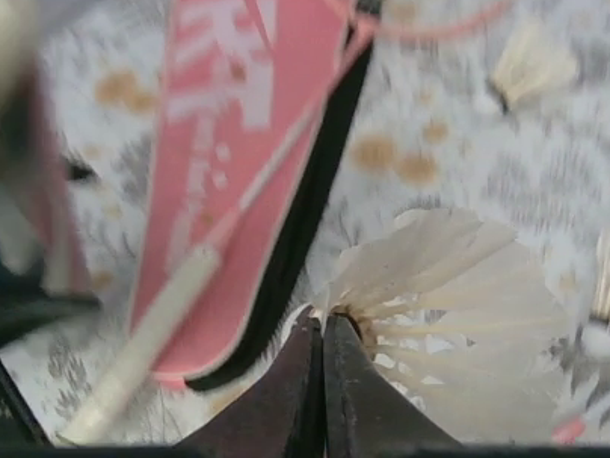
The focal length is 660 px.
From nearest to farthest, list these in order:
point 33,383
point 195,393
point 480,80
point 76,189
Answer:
point 195,393 → point 33,383 → point 480,80 → point 76,189

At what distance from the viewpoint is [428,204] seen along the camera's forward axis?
50.3cm

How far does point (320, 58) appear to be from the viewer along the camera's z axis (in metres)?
0.588

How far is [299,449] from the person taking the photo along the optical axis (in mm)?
75

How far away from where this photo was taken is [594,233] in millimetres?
461

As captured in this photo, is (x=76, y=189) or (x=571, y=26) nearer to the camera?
(x=571, y=26)

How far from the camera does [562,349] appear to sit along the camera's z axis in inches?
16.75

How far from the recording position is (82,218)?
0.583m

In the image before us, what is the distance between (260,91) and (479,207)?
8.67 inches

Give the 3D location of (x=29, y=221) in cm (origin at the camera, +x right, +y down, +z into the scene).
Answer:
(-10.7, -0.3, 25.7)

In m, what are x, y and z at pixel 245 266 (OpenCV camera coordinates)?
(-0.044, 0.029, 0.494)

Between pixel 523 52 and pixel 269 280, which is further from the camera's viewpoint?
pixel 523 52

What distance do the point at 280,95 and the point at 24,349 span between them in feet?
0.980

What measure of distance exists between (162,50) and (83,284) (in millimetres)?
392

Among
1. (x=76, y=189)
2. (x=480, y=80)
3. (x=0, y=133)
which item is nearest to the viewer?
(x=0, y=133)

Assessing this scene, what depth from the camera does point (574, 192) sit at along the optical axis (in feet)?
1.578

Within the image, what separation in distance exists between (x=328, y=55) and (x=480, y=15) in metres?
0.142

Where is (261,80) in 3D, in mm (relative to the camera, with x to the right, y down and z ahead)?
(-38, -131, 589)

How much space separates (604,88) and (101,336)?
448mm

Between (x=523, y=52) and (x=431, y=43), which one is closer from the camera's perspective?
(x=523, y=52)

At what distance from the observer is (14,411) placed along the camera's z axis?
50.2cm

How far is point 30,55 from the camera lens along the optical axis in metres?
0.179

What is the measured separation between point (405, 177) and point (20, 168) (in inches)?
13.76
